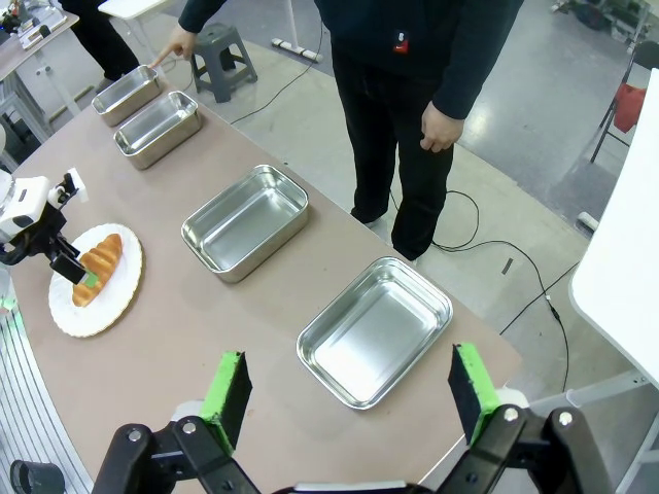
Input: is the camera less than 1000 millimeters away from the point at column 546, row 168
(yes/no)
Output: no
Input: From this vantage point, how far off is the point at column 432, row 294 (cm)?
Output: about 46.8 centimeters
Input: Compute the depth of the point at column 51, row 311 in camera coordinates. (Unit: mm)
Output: about 545 millimeters
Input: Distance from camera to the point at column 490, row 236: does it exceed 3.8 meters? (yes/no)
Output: no
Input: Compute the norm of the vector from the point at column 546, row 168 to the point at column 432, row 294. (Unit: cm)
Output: about 168.6 centimeters
